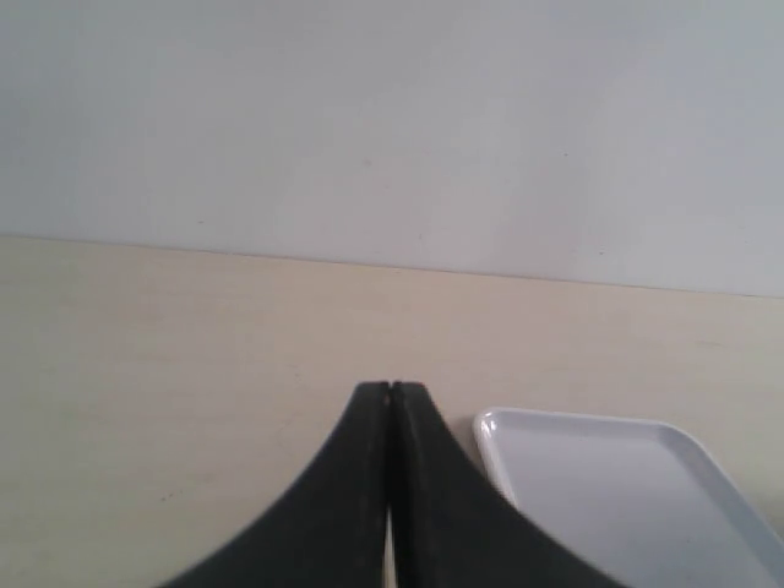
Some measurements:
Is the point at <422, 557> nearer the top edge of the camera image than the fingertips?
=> No.
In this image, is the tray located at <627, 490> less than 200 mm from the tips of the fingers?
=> No.
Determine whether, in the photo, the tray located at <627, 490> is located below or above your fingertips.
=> Below.
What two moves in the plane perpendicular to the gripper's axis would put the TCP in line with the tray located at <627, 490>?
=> 169 mm to the right, then 232 mm down.
